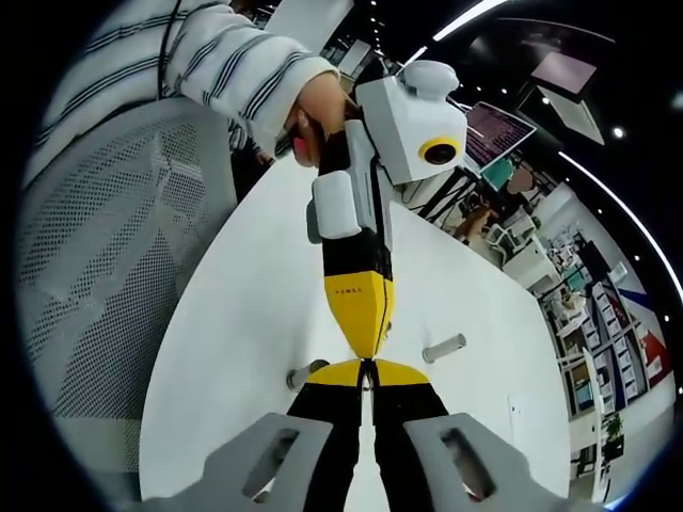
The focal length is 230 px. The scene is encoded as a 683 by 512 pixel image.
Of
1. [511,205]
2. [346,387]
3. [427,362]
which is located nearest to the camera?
[346,387]

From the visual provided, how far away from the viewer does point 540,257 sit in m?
2.389

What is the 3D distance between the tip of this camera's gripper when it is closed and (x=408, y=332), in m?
0.200

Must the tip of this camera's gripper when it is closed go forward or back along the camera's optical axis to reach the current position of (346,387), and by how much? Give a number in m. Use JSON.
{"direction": "back", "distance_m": 0.046}

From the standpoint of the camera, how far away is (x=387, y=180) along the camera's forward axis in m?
0.167

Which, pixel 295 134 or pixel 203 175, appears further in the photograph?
pixel 203 175

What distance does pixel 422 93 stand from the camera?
10.9 cm

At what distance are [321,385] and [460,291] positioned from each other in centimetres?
44.1

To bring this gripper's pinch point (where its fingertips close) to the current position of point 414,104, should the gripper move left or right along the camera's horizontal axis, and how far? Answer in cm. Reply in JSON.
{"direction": "right", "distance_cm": 3.0}

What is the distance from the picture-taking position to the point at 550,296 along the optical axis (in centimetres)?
263.2

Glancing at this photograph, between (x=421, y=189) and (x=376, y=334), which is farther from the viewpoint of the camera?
(x=421, y=189)

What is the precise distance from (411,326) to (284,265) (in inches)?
7.85

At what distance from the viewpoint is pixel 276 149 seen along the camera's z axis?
5.75 inches

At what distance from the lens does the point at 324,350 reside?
231 millimetres

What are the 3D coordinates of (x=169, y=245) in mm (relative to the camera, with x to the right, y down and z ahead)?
(-205, -16, 184)

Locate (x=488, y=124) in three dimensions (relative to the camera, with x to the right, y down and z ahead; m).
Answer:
(0.421, -0.438, 0.536)

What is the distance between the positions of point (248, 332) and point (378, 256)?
166 mm

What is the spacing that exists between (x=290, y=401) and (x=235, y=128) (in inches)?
31.40

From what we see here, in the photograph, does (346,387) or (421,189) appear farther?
(421,189)

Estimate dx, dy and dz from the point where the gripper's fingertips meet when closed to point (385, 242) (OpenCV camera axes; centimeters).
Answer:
(1.5, -7.4, 2.2)

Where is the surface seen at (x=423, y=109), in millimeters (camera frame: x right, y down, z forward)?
(39, -88, 106)

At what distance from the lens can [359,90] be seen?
0.115 m

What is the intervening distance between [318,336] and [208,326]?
120mm

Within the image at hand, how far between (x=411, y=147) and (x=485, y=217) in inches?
84.11

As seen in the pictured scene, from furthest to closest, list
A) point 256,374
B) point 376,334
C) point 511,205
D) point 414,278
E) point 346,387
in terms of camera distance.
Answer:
point 511,205 → point 414,278 → point 256,374 → point 376,334 → point 346,387

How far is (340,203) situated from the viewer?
102mm

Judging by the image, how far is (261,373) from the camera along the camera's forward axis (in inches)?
7.15
